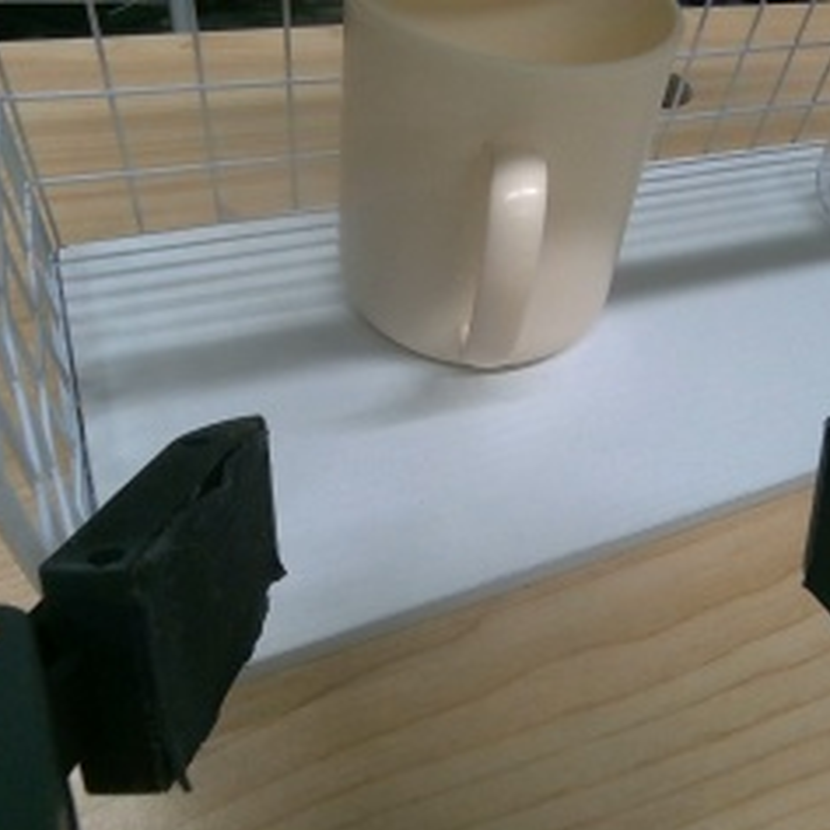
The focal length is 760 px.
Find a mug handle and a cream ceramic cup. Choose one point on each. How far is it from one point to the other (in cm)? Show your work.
Mug handle: at (520, 169), depth ~ 15.2 cm
Cream ceramic cup: at (506, 92), depth ~ 16.0 cm
Offset across the image ~ 1.9 cm
Depth offset = 16.0 - 15.2 = 0.8 cm
Straight-line distance = sqrt(offset across the image**2 + depth offset**2) = sqrt(1.9**2 + 0.8**2) = 2.1 cm
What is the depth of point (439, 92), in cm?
16.4
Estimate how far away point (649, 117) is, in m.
0.183
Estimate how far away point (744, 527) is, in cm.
22.1
